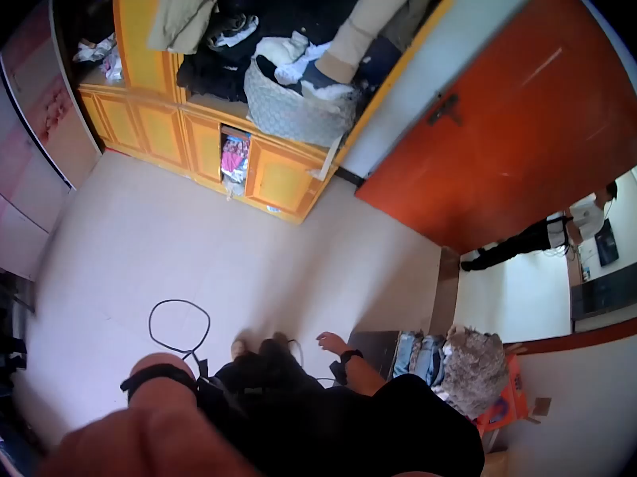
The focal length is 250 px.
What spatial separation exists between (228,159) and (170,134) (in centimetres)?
38.3

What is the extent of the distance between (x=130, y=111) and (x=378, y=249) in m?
1.905

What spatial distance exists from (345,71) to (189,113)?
721 millimetres

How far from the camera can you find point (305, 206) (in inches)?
52.49

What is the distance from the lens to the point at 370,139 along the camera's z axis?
1.648 meters

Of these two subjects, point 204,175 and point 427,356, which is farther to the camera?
point 204,175

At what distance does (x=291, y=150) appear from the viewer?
992 millimetres

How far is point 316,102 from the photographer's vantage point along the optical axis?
2.459ft

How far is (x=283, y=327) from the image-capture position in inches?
55.20

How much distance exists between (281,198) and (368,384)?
105.9 cm

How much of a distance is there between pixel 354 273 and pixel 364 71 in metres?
1.301

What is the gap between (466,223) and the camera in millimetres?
1637

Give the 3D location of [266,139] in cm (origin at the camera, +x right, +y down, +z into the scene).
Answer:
(-21.7, -42.0, 96.2)

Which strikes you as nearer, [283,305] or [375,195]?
[283,305]

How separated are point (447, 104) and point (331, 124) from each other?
611 mm

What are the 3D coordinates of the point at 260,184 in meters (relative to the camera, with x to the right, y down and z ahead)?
(-0.303, -0.287, 1.242)

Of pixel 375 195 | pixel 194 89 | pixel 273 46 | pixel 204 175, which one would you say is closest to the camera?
pixel 273 46

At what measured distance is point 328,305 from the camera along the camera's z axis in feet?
5.225

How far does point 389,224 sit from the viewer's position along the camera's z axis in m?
1.838

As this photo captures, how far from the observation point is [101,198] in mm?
1175

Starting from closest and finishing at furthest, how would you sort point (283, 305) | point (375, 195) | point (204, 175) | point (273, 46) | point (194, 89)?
point (273, 46), point (194, 89), point (204, 175), point (283, 305), point (375, 195)

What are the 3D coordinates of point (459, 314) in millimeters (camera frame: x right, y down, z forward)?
(1187, 614, 1733)

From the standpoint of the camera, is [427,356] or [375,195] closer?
[427,356]
